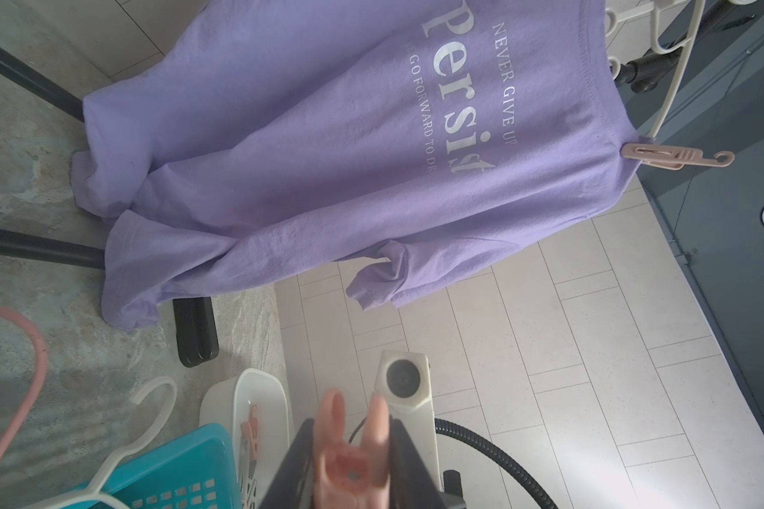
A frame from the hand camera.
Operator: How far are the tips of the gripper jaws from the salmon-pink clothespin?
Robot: 1.8 cm
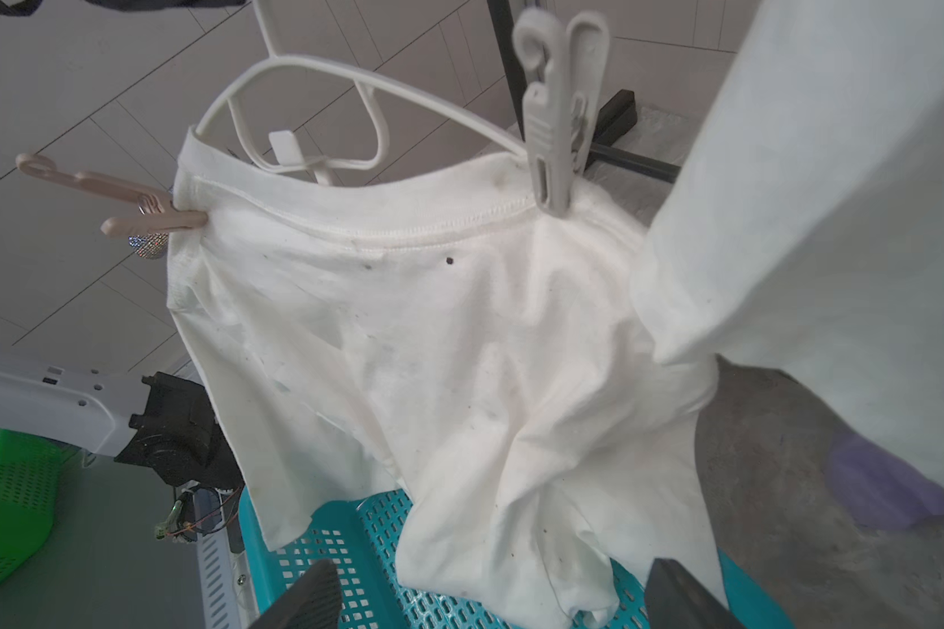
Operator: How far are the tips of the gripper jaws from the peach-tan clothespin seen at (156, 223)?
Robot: 28.1 cm
